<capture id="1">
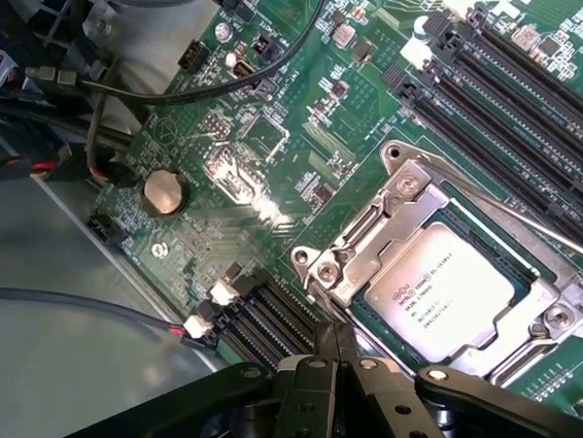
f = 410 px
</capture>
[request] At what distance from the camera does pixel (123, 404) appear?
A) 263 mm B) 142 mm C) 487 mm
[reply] B
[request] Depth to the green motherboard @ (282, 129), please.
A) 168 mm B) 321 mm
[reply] A
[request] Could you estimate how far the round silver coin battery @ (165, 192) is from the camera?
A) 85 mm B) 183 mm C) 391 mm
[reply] B
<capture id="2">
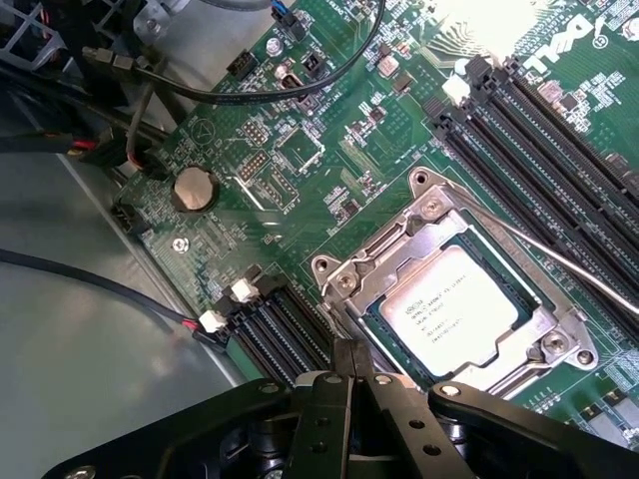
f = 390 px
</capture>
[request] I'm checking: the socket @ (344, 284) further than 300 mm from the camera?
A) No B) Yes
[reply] A
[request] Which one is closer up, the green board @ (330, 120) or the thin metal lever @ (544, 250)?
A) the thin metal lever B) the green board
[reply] A
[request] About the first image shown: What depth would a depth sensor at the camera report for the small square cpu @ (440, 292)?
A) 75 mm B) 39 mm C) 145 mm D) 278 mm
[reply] C
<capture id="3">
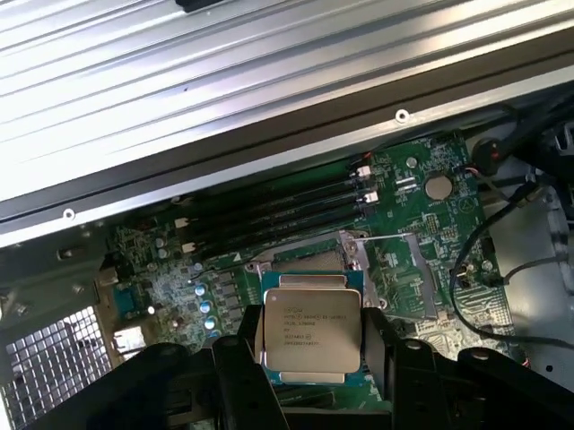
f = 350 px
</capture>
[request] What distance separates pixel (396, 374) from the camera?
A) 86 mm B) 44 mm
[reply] A
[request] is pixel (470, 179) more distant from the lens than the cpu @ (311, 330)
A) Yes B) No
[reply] A
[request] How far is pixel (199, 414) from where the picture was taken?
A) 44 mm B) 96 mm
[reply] B
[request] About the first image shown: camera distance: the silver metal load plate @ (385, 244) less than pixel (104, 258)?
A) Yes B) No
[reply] A
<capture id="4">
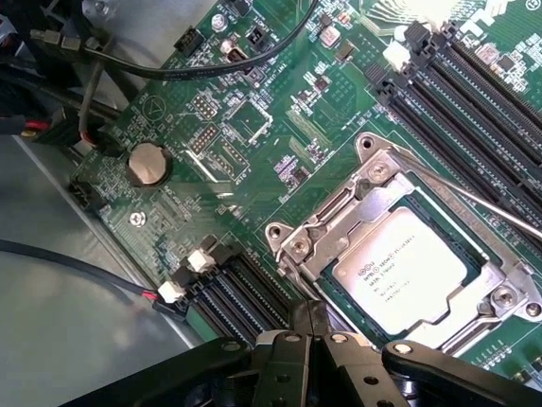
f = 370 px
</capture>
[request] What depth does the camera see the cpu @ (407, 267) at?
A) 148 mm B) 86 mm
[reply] A
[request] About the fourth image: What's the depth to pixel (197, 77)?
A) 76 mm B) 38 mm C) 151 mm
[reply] C
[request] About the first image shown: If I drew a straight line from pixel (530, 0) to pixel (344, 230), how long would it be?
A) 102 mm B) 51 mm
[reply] A
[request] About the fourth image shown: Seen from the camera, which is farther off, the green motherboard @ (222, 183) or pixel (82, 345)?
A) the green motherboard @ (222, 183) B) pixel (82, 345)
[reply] A
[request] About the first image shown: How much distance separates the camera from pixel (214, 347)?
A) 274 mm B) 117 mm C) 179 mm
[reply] C
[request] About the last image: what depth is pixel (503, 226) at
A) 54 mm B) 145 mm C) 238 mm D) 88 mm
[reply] B
